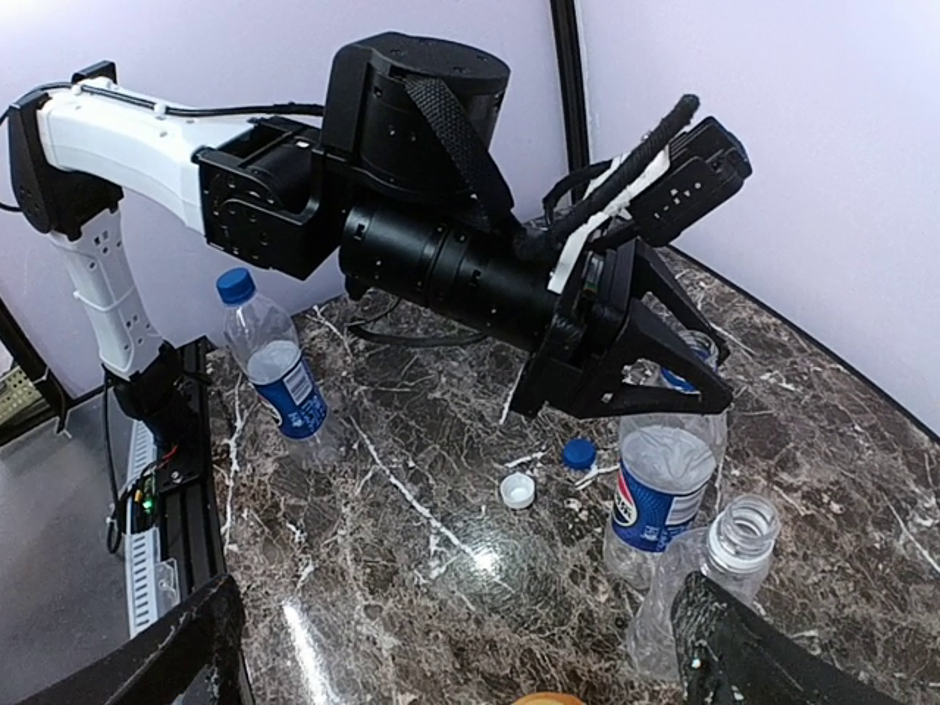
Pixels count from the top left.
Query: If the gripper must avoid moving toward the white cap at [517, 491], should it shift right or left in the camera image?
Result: Left.
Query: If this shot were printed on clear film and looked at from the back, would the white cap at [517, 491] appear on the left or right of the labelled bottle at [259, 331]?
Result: Left.
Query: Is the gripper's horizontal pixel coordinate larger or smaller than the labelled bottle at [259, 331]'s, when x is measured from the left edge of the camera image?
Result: Larger.
